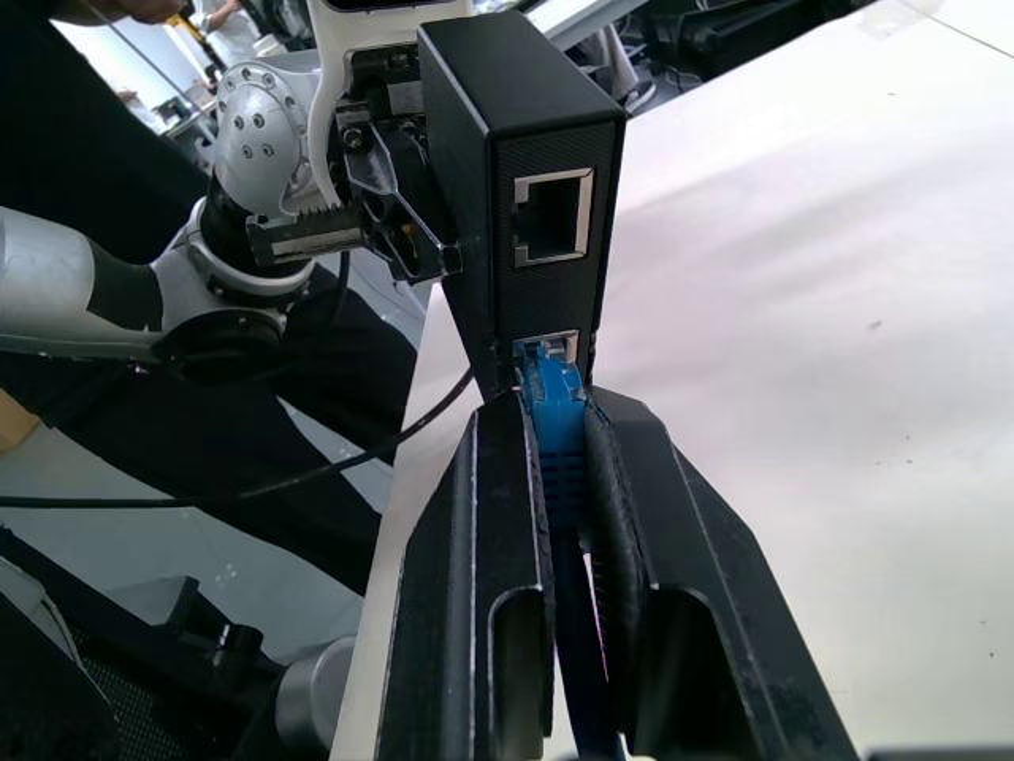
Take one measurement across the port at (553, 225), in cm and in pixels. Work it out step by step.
True size: about 1.3 cm
Edge pixels: (553, 173), (553, 260)
Size in the image = 260 - 173 = 87 px
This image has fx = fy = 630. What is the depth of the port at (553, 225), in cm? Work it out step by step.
Depth = focal length * true size / size in the image = 630 * 1.3 / 87 = 9.4 cm
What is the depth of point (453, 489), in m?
0.071
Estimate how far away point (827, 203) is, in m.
0.330
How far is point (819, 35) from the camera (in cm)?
49.7
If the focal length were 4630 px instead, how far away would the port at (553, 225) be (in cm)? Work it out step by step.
Depth = focal length * true size / size in the image = 4630 * 1.3 / 87 = 69.2 cm
